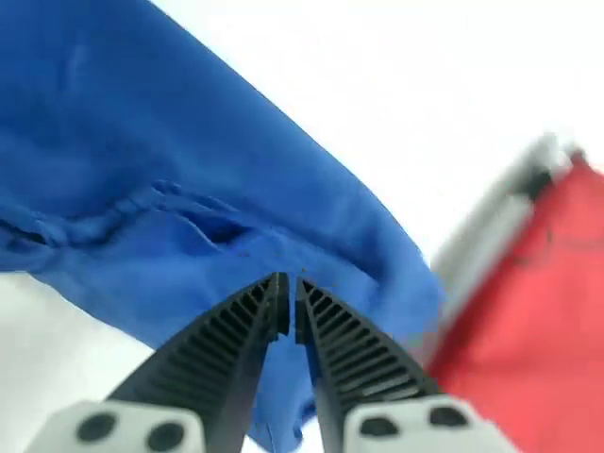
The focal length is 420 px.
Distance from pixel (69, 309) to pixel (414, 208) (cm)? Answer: about 16.9 centimeters
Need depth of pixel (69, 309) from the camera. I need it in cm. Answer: about 19.1 centimeters
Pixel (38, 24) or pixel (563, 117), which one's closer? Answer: pixel (38, 24)
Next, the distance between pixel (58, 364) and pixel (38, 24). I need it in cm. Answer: about 15.1 centimeters
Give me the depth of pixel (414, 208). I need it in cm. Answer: about 21.6 centimeters
